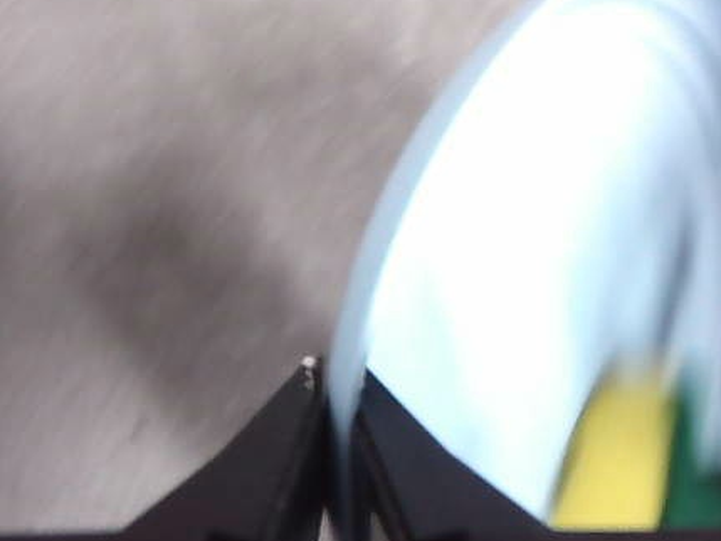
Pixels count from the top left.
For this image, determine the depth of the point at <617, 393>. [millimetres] 204 mm
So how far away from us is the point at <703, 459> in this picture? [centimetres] 21.1 cm
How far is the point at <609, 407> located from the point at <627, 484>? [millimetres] 19 mm
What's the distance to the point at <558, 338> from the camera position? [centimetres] 19.0 cm
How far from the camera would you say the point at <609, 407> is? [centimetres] 20.2 cm
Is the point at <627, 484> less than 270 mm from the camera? yes
